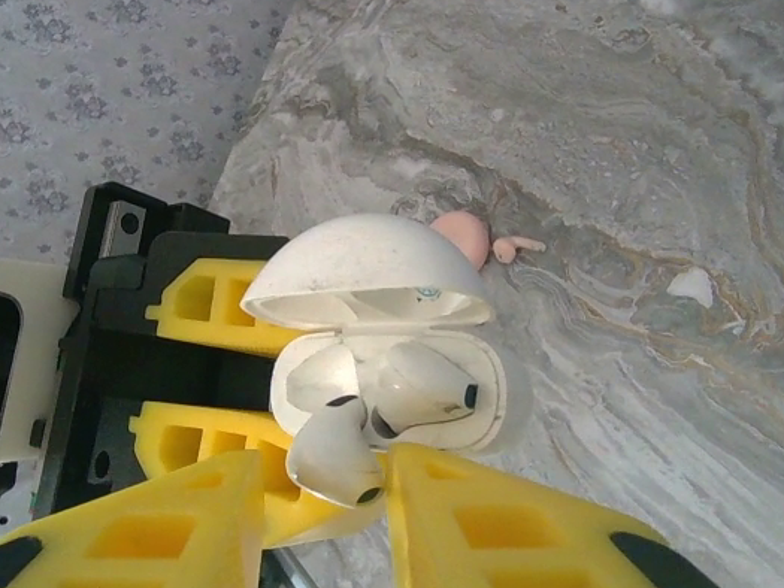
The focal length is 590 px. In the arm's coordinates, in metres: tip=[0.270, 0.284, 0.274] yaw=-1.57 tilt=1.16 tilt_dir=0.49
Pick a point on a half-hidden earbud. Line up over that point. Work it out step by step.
Half-hidden earbud: pixel (332, 461)
Where the gripper would land: (325, 473)
Gap right in the image ≈ 0.003 m
Gap up in the image ≈ 0.001 m
Image right, in the arm's axes = (cos(yaw), sin(yaw)) = (cos(-1.57), sin(-1.57)) = (0.001, -1.000)
Image up, in the arm's axes = (-sin(yaw), cos(yaw)) = (1.000, 0.001)
Move = gap right * image right + gap up * image up = 0.003 * (0.001, -1.000) + 0.001 * (1.000, 0.001) = (0.001, -0.003) m
Target = tip + move = (0.270, 0.284) + (0.001, -0.003) = (0.271, 0.281) m
Length of the move = sqrt(0.001^2 + (-0.003)^2) = 0.003 m
Already lined up (within 0.02 m)? 0.003 < 0.02, so yes
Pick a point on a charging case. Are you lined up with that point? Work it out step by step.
Charging case: pixel (368, 282)
Where the gripper would land: (325, 473)
Gap right in the image ≈ 0.018 m
Gap up in the image ≈ 0.025 m
Image right, in the arm's axes = (cos(yaw), sin(yaw)) = (cos(-1.57), sin(-1.57)) = (0.001, -1.000)
Image up, in the arm's axes = (-sin(yaw), cos(yaw)) = (1.000, 0.001)
Move = gap right * image right + gap up * image up = 0.018 * (0.001, -1.000) + 0.025 * (1.000, 0.001) = (0.025, -0.018) m
Target = tip + move = (0.270, 0.284) + (0.025, -0.018) = (0.295, 0.266) m
Length of the move = sqrt(0.025^2 + (-0.018)^2) = 0.031 m
Lined up (within 0.02 m)? 0.031 >= 0.02, so no
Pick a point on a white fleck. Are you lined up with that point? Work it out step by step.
White fleck: pixel (693, 285)
Where the gripper would land: (325, 473)
Gap right in the image ≈ 0.006 m
Gap up in the image ≈ 0.109 m
Image right, in the arm's axes = (cos(yaw), sin(yaw)) = (cos(-1.57), sin(-1.57)) = (0.001, -1.000)
Image up, in the arm's axes = (-sin(yaw), cos(yaw)) = (1.000, 0.001)
Move = gap right * image right + gap up * image up = 0.006 * (0.001, -1.000) + 0.109 * (1.000, 0.001) = (0.109, -0.006) m
Target = tip + move = (0.270, 0.284) + (0.109, -0.006) = (0.379, 0.278) m
Length of the move = sqrt(0.109^2 + (-0.006)^2) = 0.109 m
Lined up (within 0.02 m)? 0.109 >= 0.02, so no
